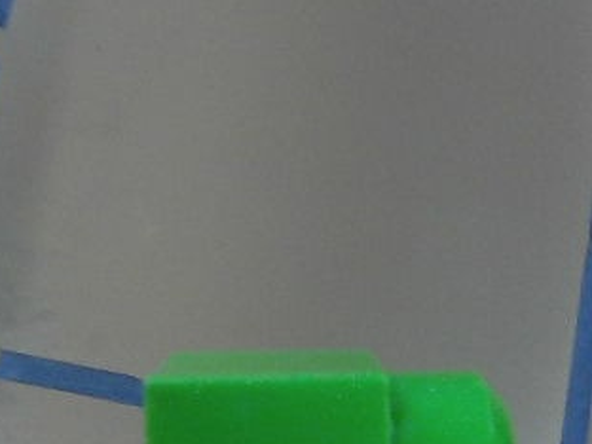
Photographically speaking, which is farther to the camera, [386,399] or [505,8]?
[505,8]

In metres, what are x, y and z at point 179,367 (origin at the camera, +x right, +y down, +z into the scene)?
(-0.019, 0.024, 0.143)

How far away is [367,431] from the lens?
13.7 centimetres

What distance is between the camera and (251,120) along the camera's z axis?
0.325 metres

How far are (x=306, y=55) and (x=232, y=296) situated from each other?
0.094m

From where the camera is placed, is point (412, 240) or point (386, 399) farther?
point (412, 240)

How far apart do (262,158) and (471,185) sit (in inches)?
3.08

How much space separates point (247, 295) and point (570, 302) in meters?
0.119

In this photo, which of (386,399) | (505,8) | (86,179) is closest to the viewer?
(386,399)

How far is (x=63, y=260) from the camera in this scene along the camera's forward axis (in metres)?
0.313

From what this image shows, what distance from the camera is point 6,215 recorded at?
12.33 inches

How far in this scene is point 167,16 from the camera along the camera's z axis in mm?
326

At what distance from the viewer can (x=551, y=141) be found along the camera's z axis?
335mm

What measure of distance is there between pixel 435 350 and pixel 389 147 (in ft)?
0.251

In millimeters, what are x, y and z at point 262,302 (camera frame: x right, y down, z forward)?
(-12, 29, 318)

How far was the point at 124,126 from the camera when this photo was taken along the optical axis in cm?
32.1

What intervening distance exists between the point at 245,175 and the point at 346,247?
0.149 ft

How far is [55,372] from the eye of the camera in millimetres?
308

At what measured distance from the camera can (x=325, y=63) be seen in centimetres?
33.0

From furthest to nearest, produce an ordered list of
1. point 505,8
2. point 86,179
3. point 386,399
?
point 505,8, point 86,179, point 386,399

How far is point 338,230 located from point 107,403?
10.4 cm

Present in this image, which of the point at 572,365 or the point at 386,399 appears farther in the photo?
the point at 572,365

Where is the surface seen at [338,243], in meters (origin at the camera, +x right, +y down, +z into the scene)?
(0.016, 0.008, 0.323)
